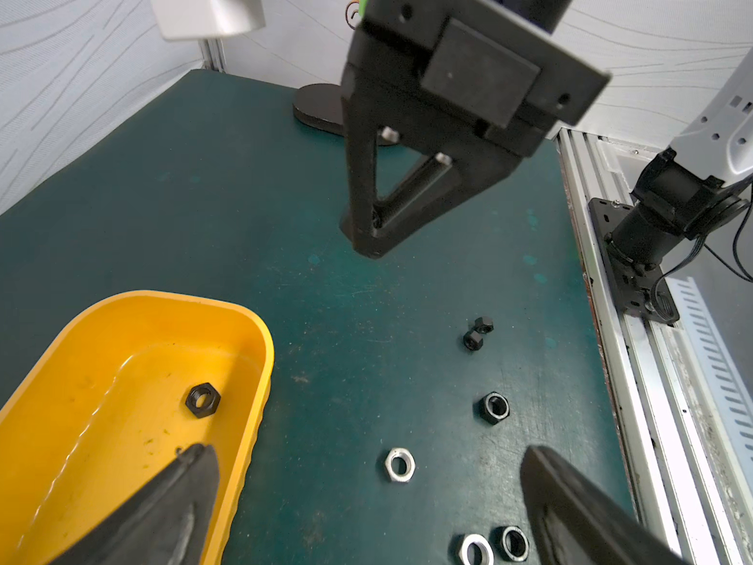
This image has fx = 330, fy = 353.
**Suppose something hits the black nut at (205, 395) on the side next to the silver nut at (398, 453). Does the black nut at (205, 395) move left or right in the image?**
left

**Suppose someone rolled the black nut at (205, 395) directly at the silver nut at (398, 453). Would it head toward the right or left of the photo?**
right

